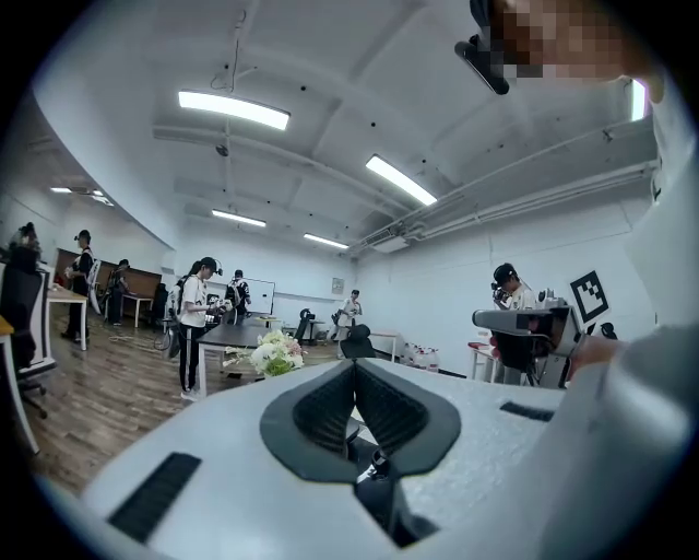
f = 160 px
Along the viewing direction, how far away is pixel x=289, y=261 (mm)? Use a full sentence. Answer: In this image, the depth of pixel x=289, y=261 is roughly 5024 mm.
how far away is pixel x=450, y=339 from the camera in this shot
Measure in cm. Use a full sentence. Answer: Along the camera's viewing axis, pixel x=450, y=339 is 288.2 cm out.
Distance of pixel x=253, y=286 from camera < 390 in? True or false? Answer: true
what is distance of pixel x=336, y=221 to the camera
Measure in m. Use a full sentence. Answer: The distance between the lens and pixel x=336, y=221 is 4.386 m.
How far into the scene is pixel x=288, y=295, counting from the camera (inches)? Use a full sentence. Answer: Seen from the camera, pixel x=288, y=295 lies at a depth of 194.2 in.
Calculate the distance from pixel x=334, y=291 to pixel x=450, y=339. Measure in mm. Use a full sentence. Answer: Pixel x=334, y=291 and pixel x=450, y=339 are 3901 mm apart.
